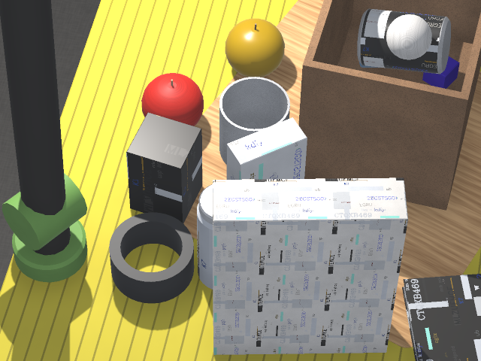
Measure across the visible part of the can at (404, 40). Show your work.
Actual size ≈ 12.0 cm
Endpoints: (358, 35), (449, 46)
Apparent size = √((449 - 358)² + (46 - 35)²) = 92 px
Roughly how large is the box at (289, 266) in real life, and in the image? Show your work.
Actual size ≈ 20.7 cm
Endpoints: (212, 267), (399, 265)
Apparent size = √((399 - 212)² + (267 - 265)²) = 187 px
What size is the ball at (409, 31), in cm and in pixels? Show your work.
Actual size ≈ 5.5 cm
Endpoints: (409, 14), (409, 59)
Apparent size = 59 - 14 = 45 px
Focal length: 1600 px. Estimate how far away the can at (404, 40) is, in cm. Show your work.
Distance = focal length · actual size / apparent size = 1600 · 12.0 / 92 = 208.7 cm
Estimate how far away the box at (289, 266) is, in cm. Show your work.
Distance = focal length · actual size / apparent size = 1600 · 20.7 / 187 = 177.1 cm
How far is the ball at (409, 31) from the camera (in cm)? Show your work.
Distance = focal length · actual size / apparent size = 1600 · 5.5 / 45 = 195.6 cm
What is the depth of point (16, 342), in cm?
192.2
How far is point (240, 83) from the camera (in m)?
2.06
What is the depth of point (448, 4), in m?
2.17
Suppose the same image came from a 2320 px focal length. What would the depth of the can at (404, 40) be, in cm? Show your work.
Distance = focal length · actual size / apparent size = 2320 · 12.0 / 92 = 302.6 cm
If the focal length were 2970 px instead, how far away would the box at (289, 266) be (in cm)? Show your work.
Distance = focal length · actual size / apparent size = 2970 · 20.7 / 187 = 328.8 cm
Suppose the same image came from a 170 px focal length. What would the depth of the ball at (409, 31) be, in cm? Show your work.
Distance = focal length · actual size / apparent size = 170 · 5.5 / 45 = 20.8 cm
